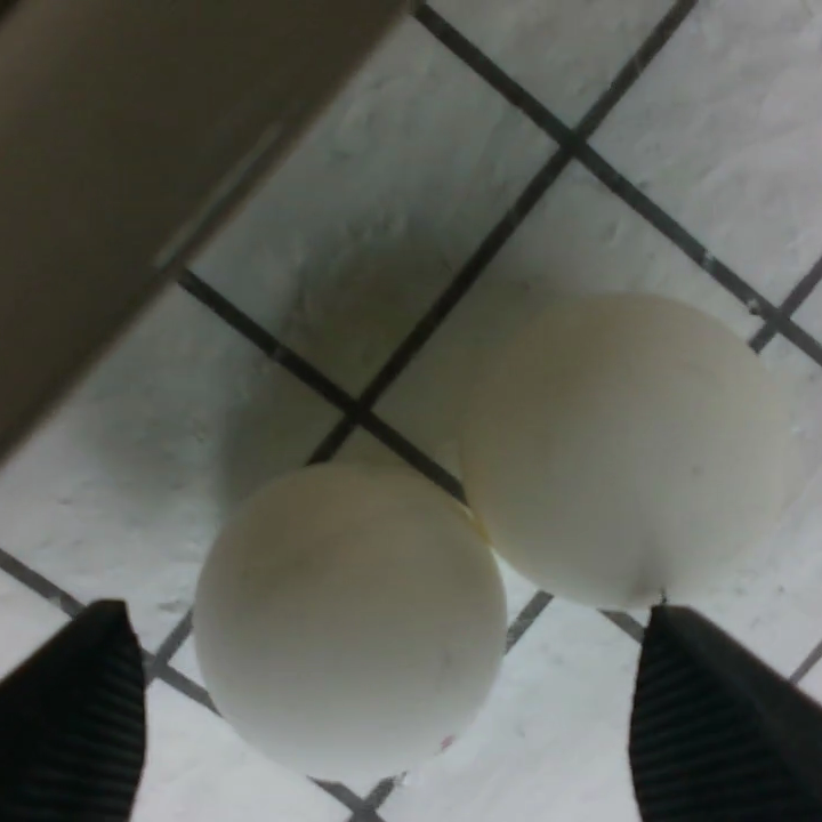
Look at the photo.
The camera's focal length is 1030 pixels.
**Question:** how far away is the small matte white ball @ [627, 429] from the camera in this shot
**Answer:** The depth is 123 mm.

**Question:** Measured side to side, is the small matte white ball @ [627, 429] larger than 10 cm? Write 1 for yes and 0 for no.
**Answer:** 0

